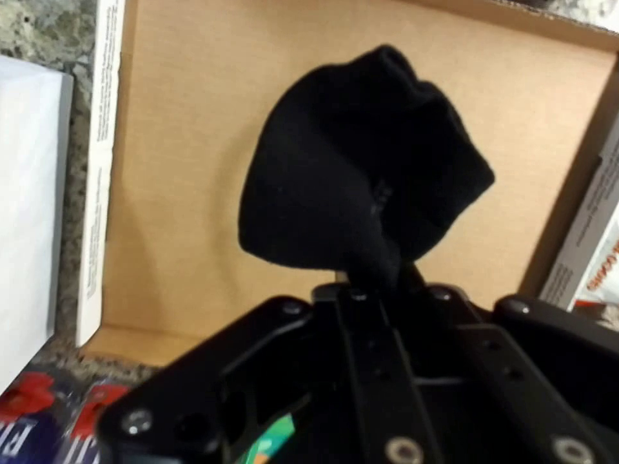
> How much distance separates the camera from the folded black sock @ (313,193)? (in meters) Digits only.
0.135
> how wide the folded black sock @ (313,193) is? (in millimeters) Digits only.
70
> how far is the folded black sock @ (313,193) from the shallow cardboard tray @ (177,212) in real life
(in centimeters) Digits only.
26.6
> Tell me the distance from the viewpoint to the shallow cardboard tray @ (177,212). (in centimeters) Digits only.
38.3
